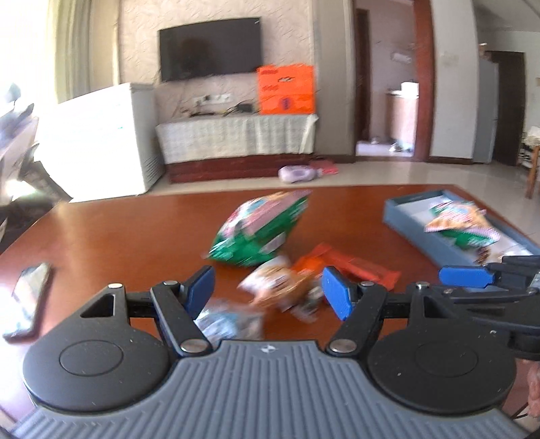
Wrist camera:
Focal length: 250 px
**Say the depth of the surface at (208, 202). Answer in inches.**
21

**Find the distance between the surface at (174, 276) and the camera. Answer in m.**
0.32

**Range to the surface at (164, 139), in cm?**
183

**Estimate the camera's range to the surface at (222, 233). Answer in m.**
0.33

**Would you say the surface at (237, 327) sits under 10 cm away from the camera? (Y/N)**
N.

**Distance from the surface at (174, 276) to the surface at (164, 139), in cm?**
180

